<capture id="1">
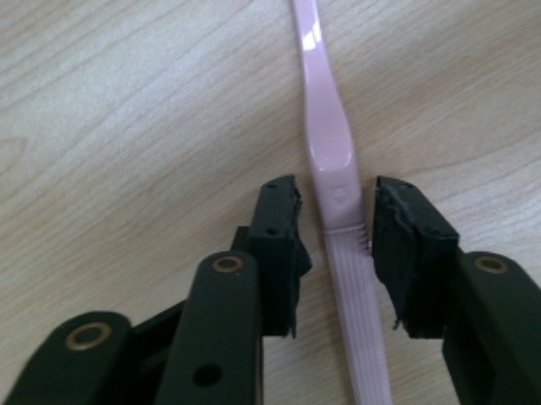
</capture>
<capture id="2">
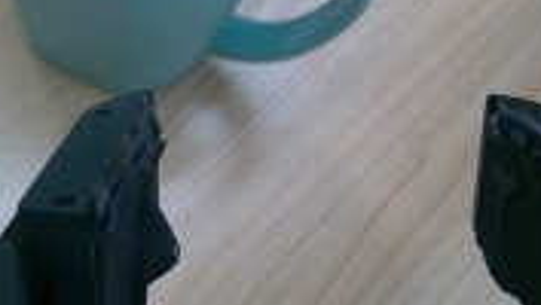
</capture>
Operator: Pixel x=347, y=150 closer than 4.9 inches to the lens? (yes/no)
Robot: No
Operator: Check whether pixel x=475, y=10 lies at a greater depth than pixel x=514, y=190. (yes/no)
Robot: Yes
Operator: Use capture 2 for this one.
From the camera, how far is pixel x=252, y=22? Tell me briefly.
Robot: 8.9 inches, roughly.
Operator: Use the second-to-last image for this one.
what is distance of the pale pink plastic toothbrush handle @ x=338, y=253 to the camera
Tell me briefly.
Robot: Close to 4.0 inches.
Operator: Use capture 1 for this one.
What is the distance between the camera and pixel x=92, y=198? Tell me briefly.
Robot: Depth: 4.2 inches.
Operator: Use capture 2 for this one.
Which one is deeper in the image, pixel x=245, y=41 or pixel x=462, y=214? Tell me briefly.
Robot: Pixel x=462, y=214.
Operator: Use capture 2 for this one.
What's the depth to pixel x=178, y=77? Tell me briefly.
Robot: Depth: 9.6 inches.
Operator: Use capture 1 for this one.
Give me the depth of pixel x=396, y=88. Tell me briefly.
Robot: 3.8 inches.
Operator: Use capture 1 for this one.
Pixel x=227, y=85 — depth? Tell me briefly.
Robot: Roughly 3.8 inches.
